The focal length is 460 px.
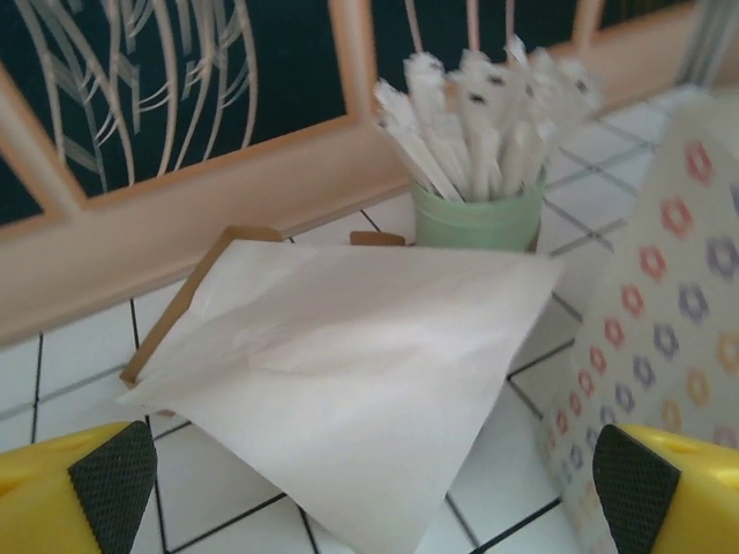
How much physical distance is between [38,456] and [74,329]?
1.676 ft

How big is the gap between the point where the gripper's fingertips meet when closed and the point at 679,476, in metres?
0.053

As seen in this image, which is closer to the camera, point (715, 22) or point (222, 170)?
point (222, 170)

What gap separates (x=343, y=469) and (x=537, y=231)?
26.1cm

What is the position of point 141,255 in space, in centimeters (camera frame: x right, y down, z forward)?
(-27.2, -2.9, 54.8)

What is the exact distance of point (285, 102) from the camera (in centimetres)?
51.4

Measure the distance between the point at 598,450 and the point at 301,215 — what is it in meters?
0.550

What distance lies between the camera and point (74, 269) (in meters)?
0.522

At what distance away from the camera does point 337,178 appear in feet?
1.977

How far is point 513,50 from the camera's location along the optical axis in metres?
0.320

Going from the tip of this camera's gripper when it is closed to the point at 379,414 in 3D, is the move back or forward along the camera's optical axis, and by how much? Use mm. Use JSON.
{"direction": "forward", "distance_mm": 114}

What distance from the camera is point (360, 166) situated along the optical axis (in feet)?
1.994

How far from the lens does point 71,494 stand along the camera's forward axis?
0.232ft

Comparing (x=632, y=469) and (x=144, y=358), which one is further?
(x=144, y=358)

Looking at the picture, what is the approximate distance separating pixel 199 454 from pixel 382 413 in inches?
9.54

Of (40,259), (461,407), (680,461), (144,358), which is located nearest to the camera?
(680,461)

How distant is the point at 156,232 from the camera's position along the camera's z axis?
53.8 centimetres

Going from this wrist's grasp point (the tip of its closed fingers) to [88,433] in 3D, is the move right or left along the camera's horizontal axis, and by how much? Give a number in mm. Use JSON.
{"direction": "left", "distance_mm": 54}

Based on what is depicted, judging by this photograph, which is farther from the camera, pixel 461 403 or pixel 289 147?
pixel 289 147

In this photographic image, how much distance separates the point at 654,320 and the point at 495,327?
0.073 m

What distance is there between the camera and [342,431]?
0.662 feet

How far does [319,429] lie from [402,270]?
0.137m

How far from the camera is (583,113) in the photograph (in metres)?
0.306

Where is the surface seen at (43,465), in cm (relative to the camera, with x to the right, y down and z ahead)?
(-5.2, 3.0, 7.2)

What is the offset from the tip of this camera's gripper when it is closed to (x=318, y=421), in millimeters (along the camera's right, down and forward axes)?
(-23, 29, 110)

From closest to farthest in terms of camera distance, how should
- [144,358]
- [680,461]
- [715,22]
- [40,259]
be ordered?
[680,461], [144,358], [40,259], [715,22]

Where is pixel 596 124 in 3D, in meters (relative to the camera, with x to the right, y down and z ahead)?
(0.347, -0.236, 0.686)
